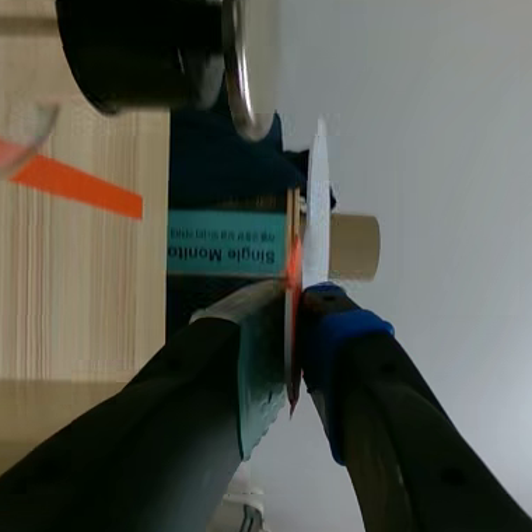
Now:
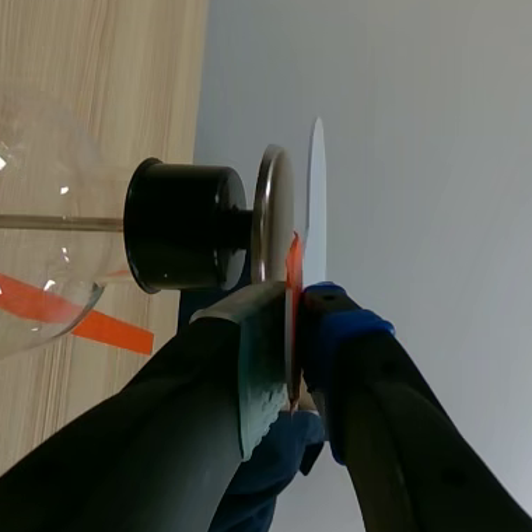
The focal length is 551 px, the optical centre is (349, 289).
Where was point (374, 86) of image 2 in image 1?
out of view
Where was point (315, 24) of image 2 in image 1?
out of view
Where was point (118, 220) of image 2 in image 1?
[53, 17]
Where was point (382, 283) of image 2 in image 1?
[385, 146]
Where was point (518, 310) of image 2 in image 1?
[527, 175]
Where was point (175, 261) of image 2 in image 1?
[130, 70]
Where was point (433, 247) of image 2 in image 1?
[440, 106]
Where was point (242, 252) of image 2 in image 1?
[219, 63]
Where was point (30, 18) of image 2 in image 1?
out of view
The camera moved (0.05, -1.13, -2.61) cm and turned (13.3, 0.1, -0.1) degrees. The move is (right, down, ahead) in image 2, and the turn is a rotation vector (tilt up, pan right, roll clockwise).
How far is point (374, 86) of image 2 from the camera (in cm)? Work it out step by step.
In image 1: out of view, so can't triangulate
Depth ~ 82.1 cm
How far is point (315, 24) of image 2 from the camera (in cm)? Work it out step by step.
In image 1: out of view, so can't triangulate
Depth ~ 77.0 cm
